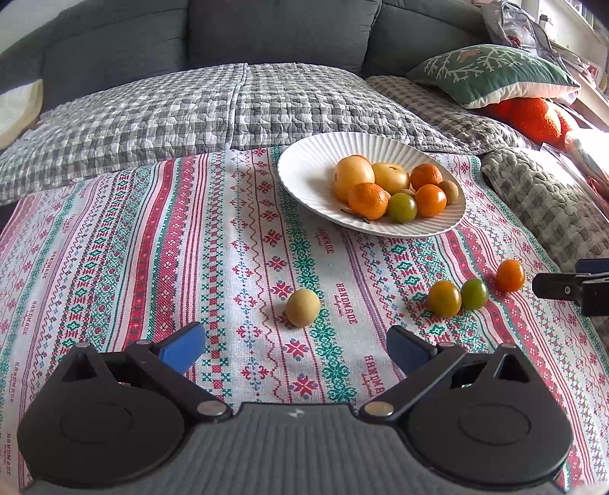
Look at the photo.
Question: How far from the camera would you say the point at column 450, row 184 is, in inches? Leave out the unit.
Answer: 10.3

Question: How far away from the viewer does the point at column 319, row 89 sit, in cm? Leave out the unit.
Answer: 45.8

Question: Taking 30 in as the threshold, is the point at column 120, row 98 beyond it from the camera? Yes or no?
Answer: no

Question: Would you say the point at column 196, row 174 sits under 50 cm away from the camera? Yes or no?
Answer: yes

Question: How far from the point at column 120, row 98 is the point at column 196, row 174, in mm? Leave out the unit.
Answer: 435

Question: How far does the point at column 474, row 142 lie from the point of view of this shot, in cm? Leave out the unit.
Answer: 39.2

